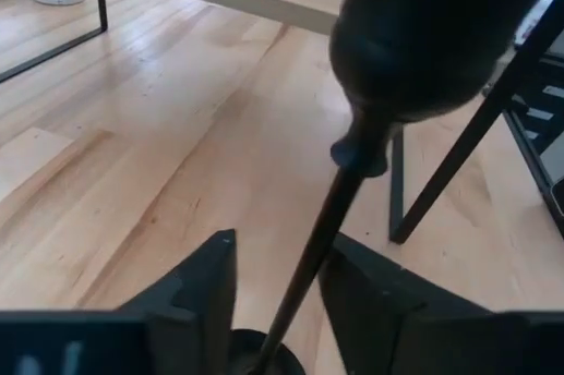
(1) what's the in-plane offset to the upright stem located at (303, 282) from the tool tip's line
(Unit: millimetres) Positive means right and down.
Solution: (5, 2)
